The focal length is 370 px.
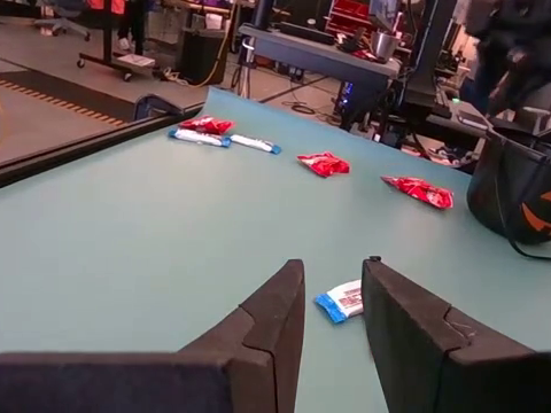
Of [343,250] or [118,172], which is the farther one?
[118,172]

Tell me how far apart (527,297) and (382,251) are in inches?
6.76

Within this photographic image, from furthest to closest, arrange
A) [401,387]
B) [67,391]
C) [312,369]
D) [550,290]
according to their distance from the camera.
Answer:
1. [550,290]
2. [312,369]
3. [401,387]
4. [67,391]

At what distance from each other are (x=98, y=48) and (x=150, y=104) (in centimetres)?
461.3

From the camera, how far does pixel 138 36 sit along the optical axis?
167.60 inches

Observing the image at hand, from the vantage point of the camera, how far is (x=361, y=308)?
1.042 ft

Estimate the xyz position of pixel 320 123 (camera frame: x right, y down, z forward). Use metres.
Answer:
(0.105, -0.191, 0.851)

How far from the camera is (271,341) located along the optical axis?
0.06 meters

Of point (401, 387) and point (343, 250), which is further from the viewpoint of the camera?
point (343, 250)

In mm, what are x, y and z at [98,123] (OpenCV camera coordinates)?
(-1319, -622, 2862)

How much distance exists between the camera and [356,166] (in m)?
0.66

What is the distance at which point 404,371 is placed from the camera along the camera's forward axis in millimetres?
72

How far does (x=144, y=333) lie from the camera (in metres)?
0.27

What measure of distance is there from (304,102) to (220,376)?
12.757 ft

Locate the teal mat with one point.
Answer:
[102,230]

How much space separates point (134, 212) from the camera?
15.53 inches

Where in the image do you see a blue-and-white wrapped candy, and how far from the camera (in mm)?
(341,302), 319 mm

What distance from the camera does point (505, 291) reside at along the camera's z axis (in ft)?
1.32

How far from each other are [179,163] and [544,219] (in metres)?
0.50
